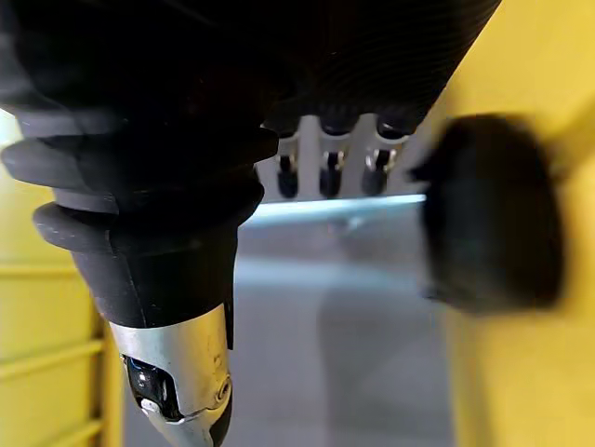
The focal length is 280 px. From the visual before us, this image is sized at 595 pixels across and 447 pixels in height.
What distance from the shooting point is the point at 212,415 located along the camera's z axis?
0.296ft

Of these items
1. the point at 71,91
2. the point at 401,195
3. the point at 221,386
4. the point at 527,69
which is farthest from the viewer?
the point at 401,195

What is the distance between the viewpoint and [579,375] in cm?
13.0

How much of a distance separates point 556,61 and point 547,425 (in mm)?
185

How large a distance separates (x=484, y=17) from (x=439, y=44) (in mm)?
21

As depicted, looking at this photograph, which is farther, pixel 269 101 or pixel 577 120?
pixel 577 120

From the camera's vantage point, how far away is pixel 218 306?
0.271ft

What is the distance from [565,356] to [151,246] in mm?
193

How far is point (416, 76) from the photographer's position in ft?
0.25

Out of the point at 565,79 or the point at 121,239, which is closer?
the point at 121,239

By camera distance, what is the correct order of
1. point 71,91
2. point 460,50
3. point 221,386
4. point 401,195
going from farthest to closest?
point 401,195 → point 221,386 → point 460,50 → point 71,91

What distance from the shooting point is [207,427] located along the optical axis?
0.09 metres

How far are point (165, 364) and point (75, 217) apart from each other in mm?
44

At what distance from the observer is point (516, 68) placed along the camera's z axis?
147mm

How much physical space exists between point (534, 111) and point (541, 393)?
152 millimetres

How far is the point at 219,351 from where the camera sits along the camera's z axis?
8.8 centimetres

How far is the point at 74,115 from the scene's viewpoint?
4.8 cm

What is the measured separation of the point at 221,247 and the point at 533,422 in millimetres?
206

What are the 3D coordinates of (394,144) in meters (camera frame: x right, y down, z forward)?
(0.050, -0.044, 0.136)

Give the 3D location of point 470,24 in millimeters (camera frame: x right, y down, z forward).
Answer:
(36, -43, 57)

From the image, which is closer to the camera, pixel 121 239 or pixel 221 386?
pixel 121 239

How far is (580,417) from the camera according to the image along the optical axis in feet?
0.42

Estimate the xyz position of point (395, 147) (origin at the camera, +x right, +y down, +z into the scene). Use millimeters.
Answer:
(51, -43, 138)
